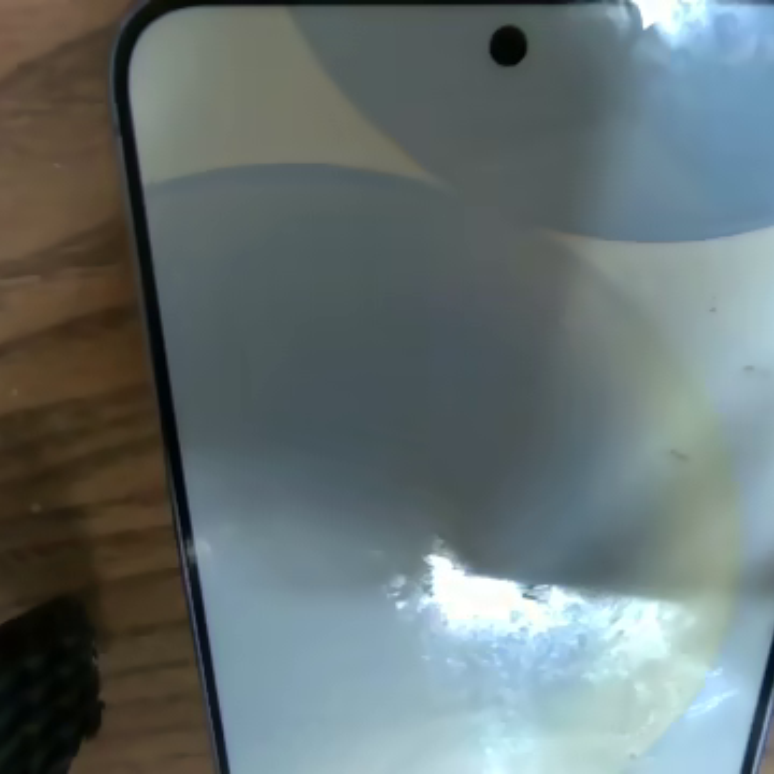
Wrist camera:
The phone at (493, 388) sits 40 mm from the gripper's fingertips.
